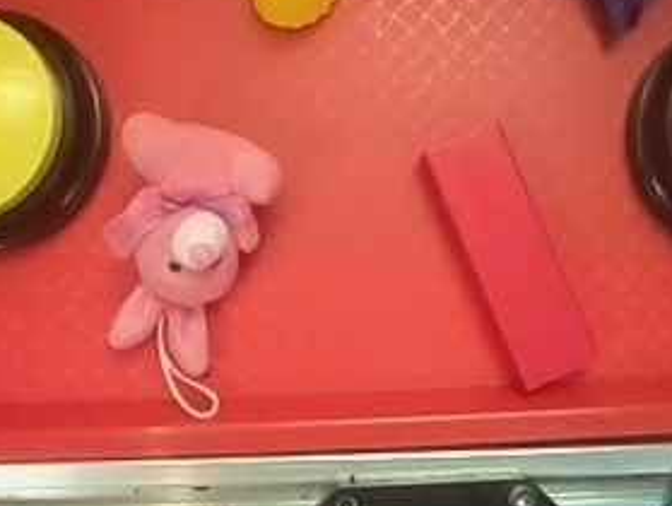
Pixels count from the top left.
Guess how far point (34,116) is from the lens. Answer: Roughly 26.6 cm from the viewpoint.
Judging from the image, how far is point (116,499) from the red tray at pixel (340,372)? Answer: They're about 9.6 cm apart.
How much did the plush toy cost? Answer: I can't tell from the photo.
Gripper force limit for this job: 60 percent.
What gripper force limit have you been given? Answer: My gripper force limit is 60 percent.
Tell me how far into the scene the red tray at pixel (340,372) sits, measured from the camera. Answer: The red tray at pixel (340,372) sits about 28.6 cm away.
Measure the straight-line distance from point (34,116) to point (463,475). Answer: I'd say 19.1 cm.
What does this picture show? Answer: It shows a small pink plush toy and a red block on a red surface, with a few other colourful objects partly in view around the edges.
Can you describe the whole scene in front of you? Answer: A pink plush toy with a white loop and a red rectangular block lie on a red textured surface with a raised edge. Round black-rimmed objects are partly visible at the left and right, the left one with a yellow top, and a yellow item and a dark purple item peek in at the top. A metallic strip with a dark fitting runs along the bottom.
